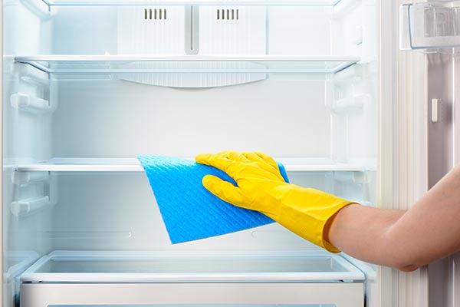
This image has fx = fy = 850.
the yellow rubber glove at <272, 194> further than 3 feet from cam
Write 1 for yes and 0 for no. 1
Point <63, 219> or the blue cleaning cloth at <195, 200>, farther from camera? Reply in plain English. My answer is point <63, 219>.
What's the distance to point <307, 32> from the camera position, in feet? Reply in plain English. The depth is 5.2 feet.
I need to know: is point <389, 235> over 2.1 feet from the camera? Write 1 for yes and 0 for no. 1
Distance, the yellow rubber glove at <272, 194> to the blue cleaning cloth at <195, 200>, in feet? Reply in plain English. 0.4 feet
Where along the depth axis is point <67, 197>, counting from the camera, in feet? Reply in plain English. Approximately 5.1 feet.
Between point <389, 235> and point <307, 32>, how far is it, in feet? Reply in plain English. 1.8 feet
